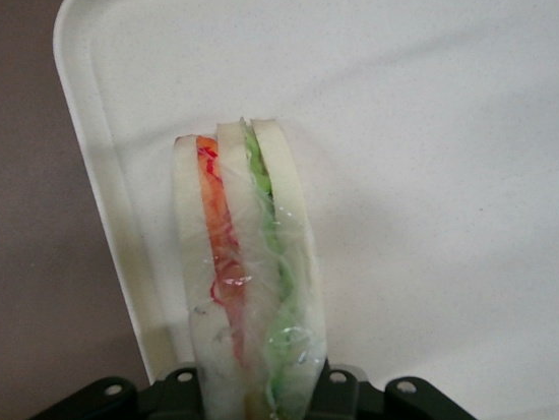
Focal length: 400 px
Hey, which is nearer the camera, the surface at <521, 413> or the surface at <438, 416>?
A) the surface at <438, 416>
B) the surface at <521, 413>
A
need distance the surface at <77, 293> to the surface at <306, 387>
A) 0.32 m
B) 0.15 m
B
The surface at <79, 357> — depth?
A) 0.21 m
B) 0.10 m
A
